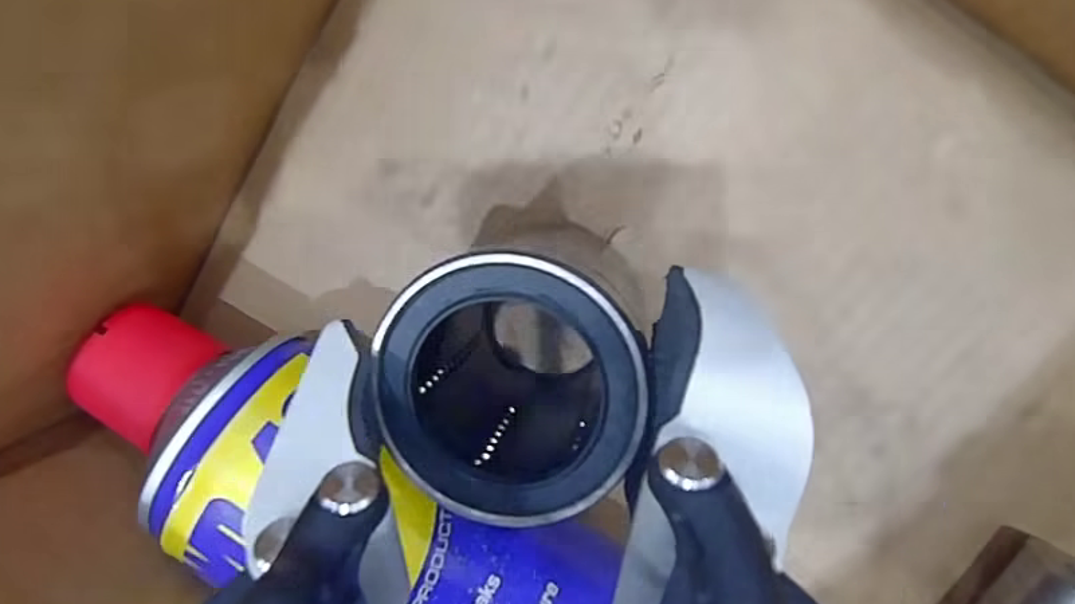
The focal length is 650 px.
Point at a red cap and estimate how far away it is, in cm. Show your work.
Location: (142, 353)
Opposite edges: (97, 419), (177, 318)
Span in pixels = √((177 − 97)² + (419 − 318)²) = 129 px
True span ≈ 3.0 cm
Depth = focal length × true span / span in pixels = 650 × 3.0 / 129 = 15.1 cm
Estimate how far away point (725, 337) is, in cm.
10.1
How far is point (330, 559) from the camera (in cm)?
8.3
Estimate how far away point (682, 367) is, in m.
0.101
